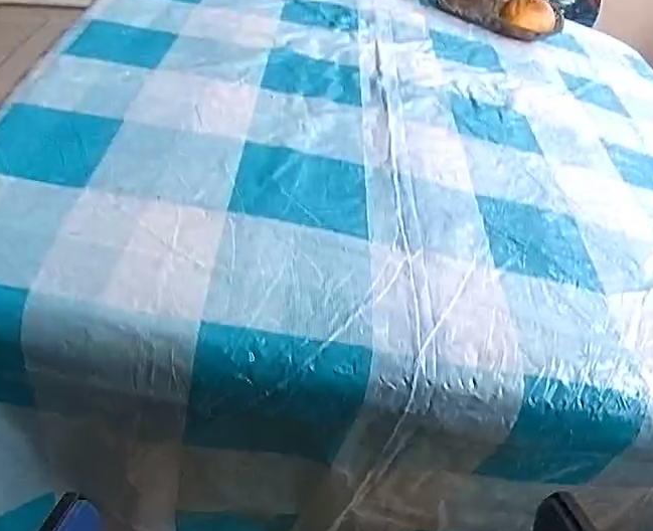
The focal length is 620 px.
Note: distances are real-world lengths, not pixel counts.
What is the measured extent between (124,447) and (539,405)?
146 mm

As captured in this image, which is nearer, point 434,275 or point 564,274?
point 434,275

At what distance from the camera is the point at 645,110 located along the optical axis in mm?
450

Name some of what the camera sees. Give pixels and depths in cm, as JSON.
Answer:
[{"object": "checked table", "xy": [318, 185], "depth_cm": 25.5}]

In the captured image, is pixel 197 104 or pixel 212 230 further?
pixel 197 104

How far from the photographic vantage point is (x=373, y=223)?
244 millimetres

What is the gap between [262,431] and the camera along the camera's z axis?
0.20 meters

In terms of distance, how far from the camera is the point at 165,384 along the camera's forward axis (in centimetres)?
18.4

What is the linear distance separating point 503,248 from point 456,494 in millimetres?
103

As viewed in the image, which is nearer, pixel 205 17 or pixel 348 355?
pixel 348 355

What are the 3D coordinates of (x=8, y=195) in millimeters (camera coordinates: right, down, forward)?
(-117, -28, 208)

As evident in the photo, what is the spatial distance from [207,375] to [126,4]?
28.7 cm

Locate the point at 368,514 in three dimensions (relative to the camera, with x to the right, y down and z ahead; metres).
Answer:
(0.018, 0.103, 0.242)

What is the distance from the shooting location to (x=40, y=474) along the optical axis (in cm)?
22.1

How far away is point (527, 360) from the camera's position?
0.672 feet

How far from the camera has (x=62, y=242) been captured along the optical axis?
19.6 centimetres

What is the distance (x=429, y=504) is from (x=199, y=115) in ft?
0.65

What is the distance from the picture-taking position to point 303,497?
23.0cm
